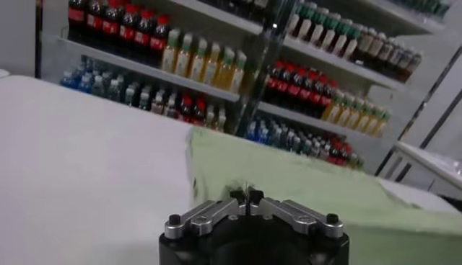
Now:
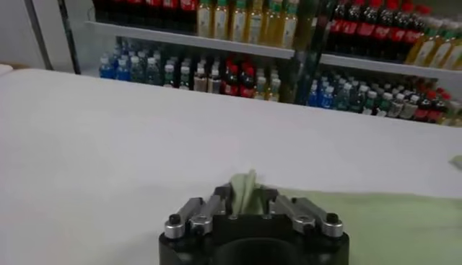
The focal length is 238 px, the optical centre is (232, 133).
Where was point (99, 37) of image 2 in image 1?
[66, 52]
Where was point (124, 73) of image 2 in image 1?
[85, 89]
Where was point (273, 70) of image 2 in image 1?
[221, 109]
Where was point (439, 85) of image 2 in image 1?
[345, 140]
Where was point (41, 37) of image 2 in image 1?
out of view
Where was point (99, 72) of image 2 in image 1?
[59, 82]
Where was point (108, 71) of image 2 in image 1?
[69, 84]
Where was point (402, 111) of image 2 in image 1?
[318, 155]
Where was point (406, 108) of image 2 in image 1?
[321, 154]
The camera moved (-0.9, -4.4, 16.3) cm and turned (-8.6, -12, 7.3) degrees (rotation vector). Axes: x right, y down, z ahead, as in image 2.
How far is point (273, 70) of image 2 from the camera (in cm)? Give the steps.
Same point in image 1: (221, 109)
Lens distortion: small
Corrected for the turn = (221, 109) rotated by (8.6, 12, -7.3) degrees = (266, 70)
Parallax in x = 266 - 273 = -7 px, too small to triangulate
Estimated depth: about 108.1 cm
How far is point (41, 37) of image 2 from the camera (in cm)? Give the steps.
Same point in image 1: out of view, so can't triangulate
Estimated depth: about 161.8 cm
